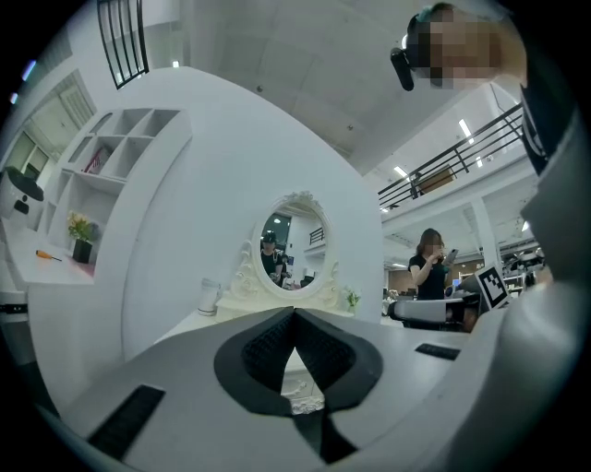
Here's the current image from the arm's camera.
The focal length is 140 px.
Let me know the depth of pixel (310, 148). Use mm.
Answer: The camera is 1229 mm from pixel (310, 148).
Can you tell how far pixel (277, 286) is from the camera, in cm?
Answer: It's 74.9 cm away.
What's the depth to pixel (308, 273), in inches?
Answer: Maybe 35.4 in.
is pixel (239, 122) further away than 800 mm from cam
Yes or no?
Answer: yes
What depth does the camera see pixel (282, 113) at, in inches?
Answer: Roughly 49.4 in from the viewpoint.
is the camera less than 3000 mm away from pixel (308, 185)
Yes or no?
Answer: yes
